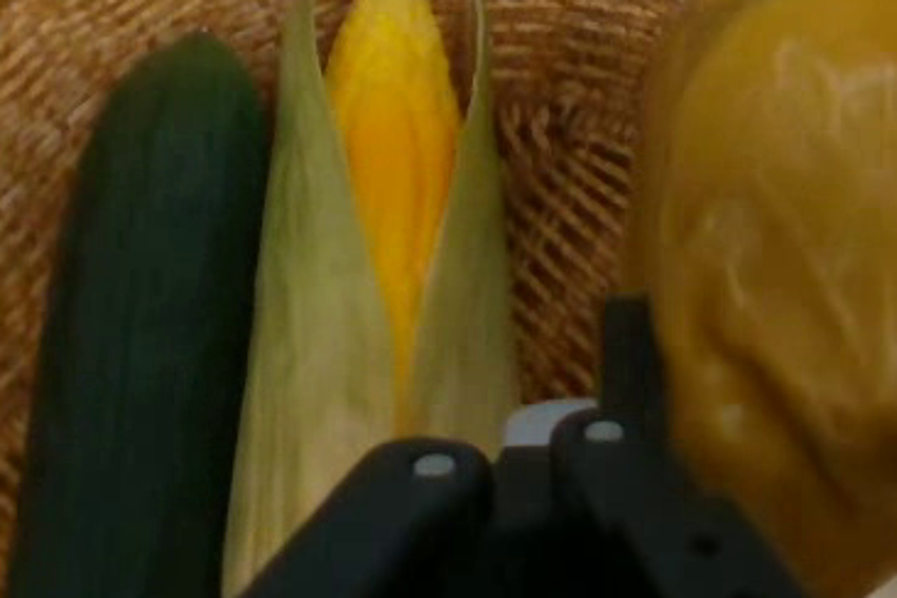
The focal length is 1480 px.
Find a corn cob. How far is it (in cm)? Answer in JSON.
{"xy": [386, 261], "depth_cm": 24.9}
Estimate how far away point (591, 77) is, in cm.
29.5
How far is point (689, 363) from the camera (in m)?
0.172
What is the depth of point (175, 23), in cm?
28.2
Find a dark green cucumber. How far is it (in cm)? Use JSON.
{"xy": [123, 408], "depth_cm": 25.6}
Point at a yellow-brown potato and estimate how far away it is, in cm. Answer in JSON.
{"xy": [824, 234], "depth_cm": 16.7}
